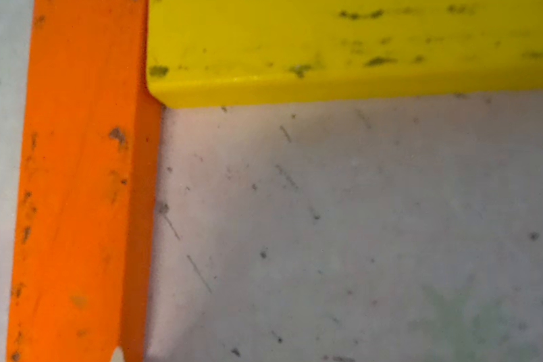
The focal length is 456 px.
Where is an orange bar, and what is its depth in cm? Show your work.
Pixel: (85, 160)
Edge pixels: (20, 158), (158, 168)
Apparent size = sqrt((158 - 20)^2 + (168 - 158)^2) = 138 px
Real size ≈ 3.1 cm
Depth = focal length * real size / apparent size = 456 * 3.1 / 138 = 10.2 cm
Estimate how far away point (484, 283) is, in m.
0.089
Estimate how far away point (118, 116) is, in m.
0.097
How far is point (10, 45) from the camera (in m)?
0.123
